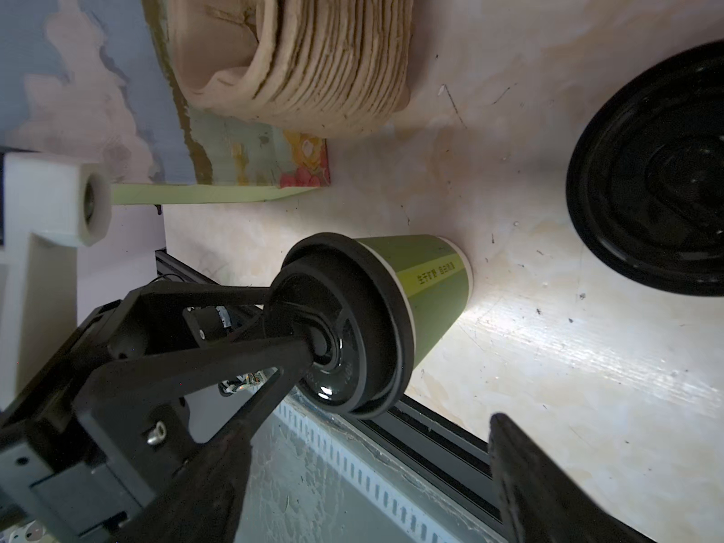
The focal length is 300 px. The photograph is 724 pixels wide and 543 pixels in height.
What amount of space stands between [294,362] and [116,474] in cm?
7.1

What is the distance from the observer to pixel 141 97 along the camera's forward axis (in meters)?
0.190

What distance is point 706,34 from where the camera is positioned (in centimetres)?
12.9

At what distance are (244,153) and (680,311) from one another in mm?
289

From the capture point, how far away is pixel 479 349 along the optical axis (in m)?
0.226

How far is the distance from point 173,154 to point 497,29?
221mm

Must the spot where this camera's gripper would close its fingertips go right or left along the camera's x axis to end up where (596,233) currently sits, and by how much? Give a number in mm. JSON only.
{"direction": "right", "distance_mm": 109}

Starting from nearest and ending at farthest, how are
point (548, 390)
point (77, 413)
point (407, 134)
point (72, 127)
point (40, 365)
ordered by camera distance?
1. point (77, 413)
2. point (40, 365)
3. point (72, 127)
4. point (548, 390)
5. point (407, 134)

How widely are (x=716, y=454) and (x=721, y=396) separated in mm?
30

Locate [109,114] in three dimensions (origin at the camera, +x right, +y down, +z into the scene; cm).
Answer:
(-14.8, -8.6, 17.9)

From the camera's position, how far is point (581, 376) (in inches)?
7.33

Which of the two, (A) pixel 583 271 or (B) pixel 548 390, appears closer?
(A) pixel 583 271

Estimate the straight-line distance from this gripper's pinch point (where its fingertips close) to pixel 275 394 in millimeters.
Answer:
66

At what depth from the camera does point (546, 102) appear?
0.172 metres

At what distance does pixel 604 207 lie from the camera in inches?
5.76

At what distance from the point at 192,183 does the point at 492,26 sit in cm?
21.9

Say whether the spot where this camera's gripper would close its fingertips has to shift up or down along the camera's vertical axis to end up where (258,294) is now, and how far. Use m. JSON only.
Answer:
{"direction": "up", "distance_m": 0.034}

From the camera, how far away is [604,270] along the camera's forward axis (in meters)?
0.169

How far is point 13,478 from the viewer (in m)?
0.106

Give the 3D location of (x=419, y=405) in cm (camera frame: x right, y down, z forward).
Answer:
(5.1, 11.0, 27.3)

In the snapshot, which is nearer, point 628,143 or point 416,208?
point 628,143

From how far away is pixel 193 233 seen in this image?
1.748ft

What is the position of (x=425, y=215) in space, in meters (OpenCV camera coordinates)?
(0.050, -0.042, 0.236)

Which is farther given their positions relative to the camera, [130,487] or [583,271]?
[583,271]

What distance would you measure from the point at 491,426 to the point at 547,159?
152mm

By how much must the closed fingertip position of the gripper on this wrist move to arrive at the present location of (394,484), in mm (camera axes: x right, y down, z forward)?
(29, 147, 207)

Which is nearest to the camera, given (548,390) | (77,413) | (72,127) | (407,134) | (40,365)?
(77,413)
